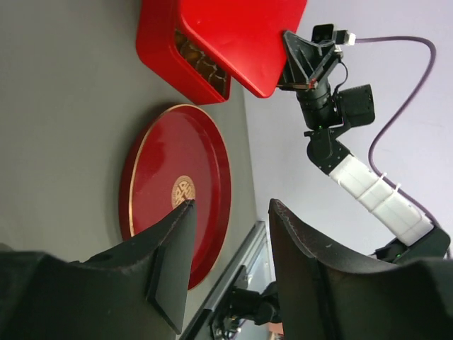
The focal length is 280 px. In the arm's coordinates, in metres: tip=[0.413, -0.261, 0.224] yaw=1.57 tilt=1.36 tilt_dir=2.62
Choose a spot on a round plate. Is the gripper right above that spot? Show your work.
Round plate: at (177, 162)
Going straight down, the gripper lands at: (13, 207)
Error right in the picture ≈ 0.233 m
Error up in the picture ≈ 0.075 m
Picture right, in the arm's axes = (cos(yaw), sin(yaw)) = (cos(1.57), sin(1.57)) = (0.001, 1.000)
Picture up, in the arm's axes = (-sin(yaw), cos(yaw)) = (-1.000, 0.001)
Move = error right · picture right + error up · picture up = 0.233 · (0.001, 1.000) + 0.075 · (-1.000, 0.001) = (-0.075, 0.233) m
New position = tip + move = (0.413, -0.261) + (-0.075, 0.233) = (0.338, -0.028) m
Distance to move = √((-0.075)² + 0.233²) = 0.245 m
Lined up (within 0.02 m)? 0.245 ≥ 0.02, so no
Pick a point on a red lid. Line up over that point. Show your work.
Red lid: at (239, 32)
Going straight down, the gripper lands at: (13, 207)
Error right in the picture ≈ 0.141 m
Error up in the picture ≈ 0.206 m
Picture right, in the arm's axes = (cos(yaw), sin(yaw)) = (cos(1.57), sin(1.57)) = (0.001, 1.000)
Picture up, in the arm's axes = (-sin(yaw), cos(yaw)) = (-1.000, 0.001)
Move = error right · picture right + error up · picture up = 0.141 · (0.001, 1.000) + 0.206 · (-1.000, 0.001) = (-0.206, 0.141) m
New position = tip + move = (0.413, -0.261) + (-0.206, 0.141) = (0.207, -0.120) m
Distance to move = √((-0.206)² + 0.141²) = 0.250 m
Already lined up (within 0.02 m)? 0.250 ≥ 0.02, so no
